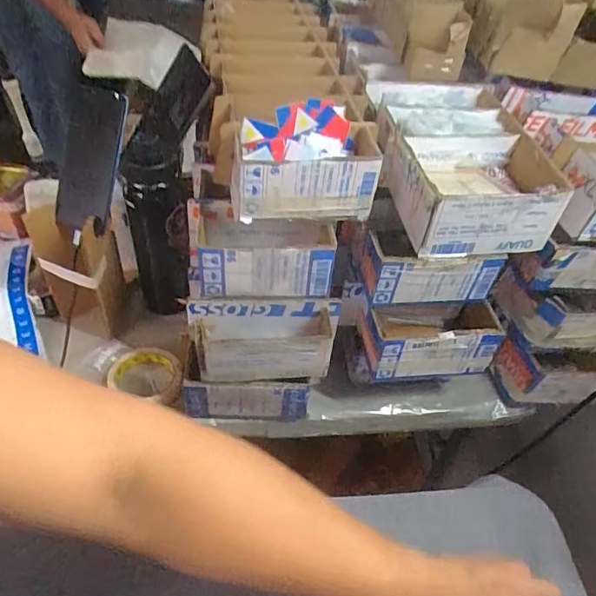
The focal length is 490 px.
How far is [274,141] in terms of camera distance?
0.545 m

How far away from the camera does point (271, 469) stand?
1.049 feet

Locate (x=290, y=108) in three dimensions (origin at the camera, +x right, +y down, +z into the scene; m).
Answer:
(-0.008, -0.206, 0.546)

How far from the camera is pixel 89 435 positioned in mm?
254

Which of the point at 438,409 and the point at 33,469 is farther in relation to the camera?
the point at 438,409

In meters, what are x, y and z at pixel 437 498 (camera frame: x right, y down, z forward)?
(0.131, 0.189, 0.452)

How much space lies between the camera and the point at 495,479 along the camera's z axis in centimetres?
49.5

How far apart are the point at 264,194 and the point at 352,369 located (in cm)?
28.3

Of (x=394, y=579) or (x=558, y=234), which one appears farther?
(x=558, y=234)

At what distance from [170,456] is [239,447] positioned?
1.98 inches

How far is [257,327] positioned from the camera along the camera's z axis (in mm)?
601

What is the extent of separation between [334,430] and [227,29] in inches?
25.02

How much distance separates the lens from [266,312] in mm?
587

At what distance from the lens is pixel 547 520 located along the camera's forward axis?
1.448 ft

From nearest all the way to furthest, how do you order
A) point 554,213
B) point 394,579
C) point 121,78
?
point 394,579
point 554,213
point 121,78

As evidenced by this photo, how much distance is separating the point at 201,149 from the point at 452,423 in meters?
0.520

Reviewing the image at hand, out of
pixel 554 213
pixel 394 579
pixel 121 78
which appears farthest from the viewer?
pixel 121 78

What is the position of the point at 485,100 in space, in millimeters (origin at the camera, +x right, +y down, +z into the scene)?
(258, -271, 690)

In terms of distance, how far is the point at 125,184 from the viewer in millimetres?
633

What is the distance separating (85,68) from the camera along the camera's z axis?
1.119 meters

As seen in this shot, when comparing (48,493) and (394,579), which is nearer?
(48,493)

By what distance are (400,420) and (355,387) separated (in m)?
0.078

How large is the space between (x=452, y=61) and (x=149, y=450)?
0.610m
